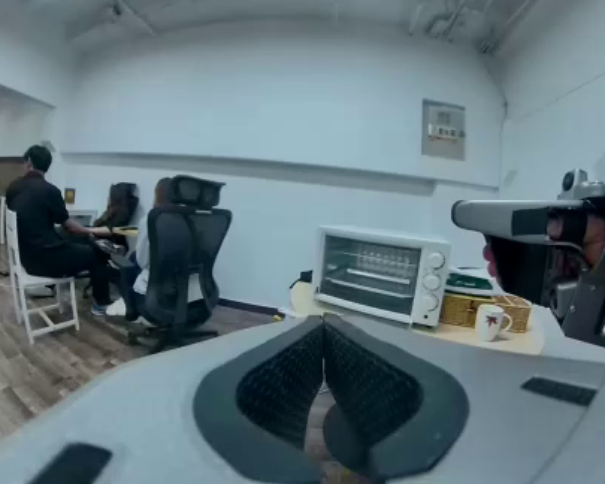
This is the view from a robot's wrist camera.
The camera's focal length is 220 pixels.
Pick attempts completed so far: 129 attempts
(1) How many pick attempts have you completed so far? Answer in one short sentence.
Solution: I have completed 129 pick attempts so far.
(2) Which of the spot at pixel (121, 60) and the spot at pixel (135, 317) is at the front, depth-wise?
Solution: spot at pixel (135, 317)
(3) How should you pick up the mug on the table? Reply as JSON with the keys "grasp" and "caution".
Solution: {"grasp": "close the gripper on the handle or around the body and lift it straight up", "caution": "keep it upright in case there is liquid inside, and avoid squeezing too hard"}
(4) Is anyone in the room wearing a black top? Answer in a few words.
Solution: Yes, a seated person is.
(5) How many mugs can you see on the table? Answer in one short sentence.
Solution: I can see one mug on the table.
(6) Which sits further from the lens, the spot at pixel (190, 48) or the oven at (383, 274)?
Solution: spot at pixel (190, 48)
